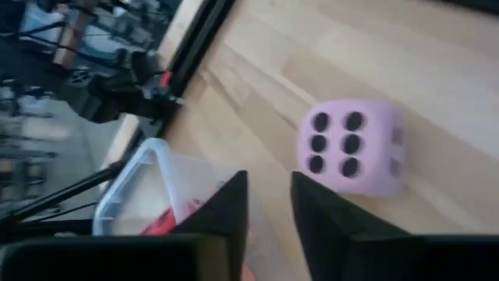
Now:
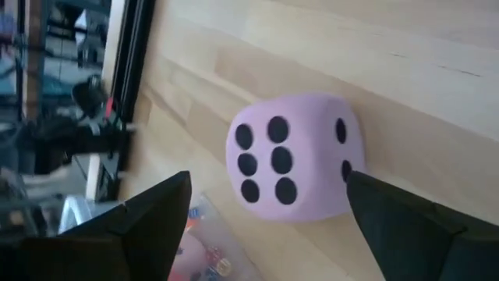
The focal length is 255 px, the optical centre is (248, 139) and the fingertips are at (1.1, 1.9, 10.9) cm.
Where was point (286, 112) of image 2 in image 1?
[365, 109]
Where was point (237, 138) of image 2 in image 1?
[313, 122]
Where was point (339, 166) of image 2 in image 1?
[388, 162]
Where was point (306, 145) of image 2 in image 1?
[376, 136]
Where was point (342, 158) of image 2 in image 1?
[391, 157]
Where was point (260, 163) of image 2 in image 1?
[331, 144]
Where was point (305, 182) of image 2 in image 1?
[370, 164]
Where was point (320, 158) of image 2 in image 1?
[385, 149]
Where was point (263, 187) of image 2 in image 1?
[329, 163]
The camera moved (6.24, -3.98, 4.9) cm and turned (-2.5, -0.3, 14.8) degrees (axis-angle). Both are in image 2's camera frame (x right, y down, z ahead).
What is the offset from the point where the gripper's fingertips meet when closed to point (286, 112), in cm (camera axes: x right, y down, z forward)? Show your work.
In image 1: (365, 109)
Lens distortion: small
With the camera's turn undone = (365, 109) rotated by (2.5, 0.3, -14.8) degrees = (355, 68)
Parallax in x = 355 − 286 = 69 px
Pixels from centre = 355 − 248 = 107 px
Depth = (focal length × move right − pixels from centre × move ahead) ÷ parallax = (255 × 6.24 − 107 × 4.9) ÷ 69 = (1591.2 − 524.3) ÷ 69 = 1066.9 ÷ 69 = 15.5 cm
Right of the camera = (x − centre x) × depth ÷ focal length = (286 − 248) × 15.5 ÷ 255 = 2.3 cm
Down from the camera = (y − centre y) × depth ÷ focal length = (112 − 139) × 15.5 ÷ 255 = -1.6 cm
Offset = (right, down, depth) − fingertips = (2.3, -1.6, 15.5) − (1.1, 1.9, 10.9) = (1.2, -3.5, 4.6) cm
Between the fingers? no
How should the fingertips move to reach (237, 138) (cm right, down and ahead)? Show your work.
In image 1: (313, 122)
Lens distortion: small
With the camera's turn undone = (313, 122) rotated by (2.5, 0.3, -14.8) degrees = (307, 95)
Parallax in x = 307 − 237 = 70 px
Pixels from centre = 307 − 248 = 59 px
Depth = (focal length × move right − pixels from centre × move ahead) ÷ parallax = (255 × 6.24 − 59 × 4.9) ÷ 70 = (1591.2 − 289.1) ÷ 70 = 1302.1 ÷ 70 = 18.6 cm
Right of the camera = (x − centre x) × depth ÷ focal length = (237 − 248) × 18.6 ÷ 255 = -0.8 cm
Down from the camera = (y − centre y) × depth ÷ focal length = (138 − 139) × 18.6 ÷ 255 = -0.1 cm
Offset = (right, down, depth) − fingertips = (-0.8, -0.1, 18.6) − (1.1, 1.9, 10.9) = (-1.9, -2.0, 7.7) cm
Between the fingers? no
